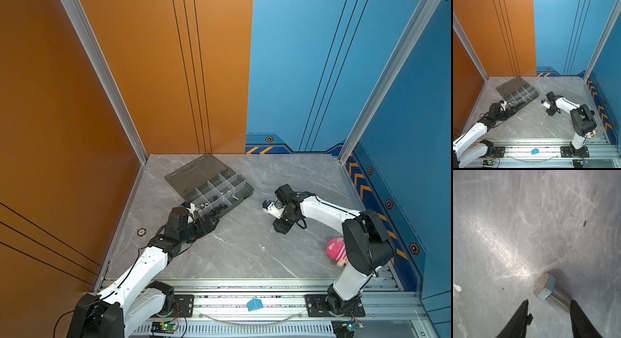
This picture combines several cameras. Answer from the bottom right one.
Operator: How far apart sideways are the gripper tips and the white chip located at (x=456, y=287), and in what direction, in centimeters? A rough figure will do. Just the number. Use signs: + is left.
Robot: 11
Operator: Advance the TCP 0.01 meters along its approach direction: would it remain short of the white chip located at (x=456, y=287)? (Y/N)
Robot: Y
